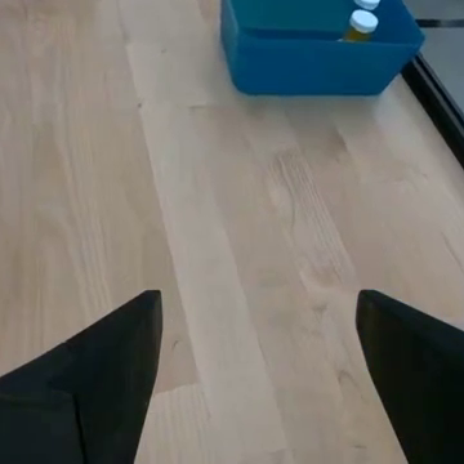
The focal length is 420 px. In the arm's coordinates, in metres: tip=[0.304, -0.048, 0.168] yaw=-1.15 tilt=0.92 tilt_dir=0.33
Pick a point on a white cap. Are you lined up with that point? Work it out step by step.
White cap: at (364, 21)
Where the gripper would land if lowered vertically: (200, 415)
Error right in the image ~ 0.145 m
Error up in the image ~ 0.343 m
Image right, in the arm's axes = (cos(yaw), sin(yaw)) = (cos(-1.15), sin(-1.15)) = (0.408, -0.913)
Image up, in the arm's axes = (-sin(yaw), cos(yaw)) = (0.913, 0.408)
Move = error right * image right + error up * image up = 0.145 * (0.408, -0.913) + 0.343 * (0.913, 0.408) = (0.372, 0.008) m
Goal = tip + move = (0.304, -0.048) + (0.372, 0.008) = (0.676, -0.040) m
Length of the move = sqrt(0.372**2 + 0.008**2) = 0.372 m
Lined up (within 0.02 m)? 0.372 >= 0.02, so no
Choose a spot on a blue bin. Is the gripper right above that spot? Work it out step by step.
Blue bin: at (289, 57)
Where the gripper would land if lowered vertically: (200, 415)
Error right in the image ~ 0.070 m
Error up in the image ~ 0.293 m
Image right, in the arm's axes = (cos(yaw), sin(yaw)) = (cos(-1.15), sin(-1.15)) = (0.408, -0.913)
Image up, in the arm's axes = (-sin(yaw), cos(yaw)) = (0.913, 0.408)
Move = error right * image right + error up * image up = 0.070 * (0.408, -0.913) + 0.293 * (0.913, 0.408) = (0.296, 0.056) m
Goal = tip + move = (0.304, -0.048) + (0.296, 0.056) = (0.600, 0.008) m
Length of the move = sqrt(0.296**2 + 0.056**2) = 0.301 m
Lined up (within 0.02 m)? 0.301 >= 0.02, so no
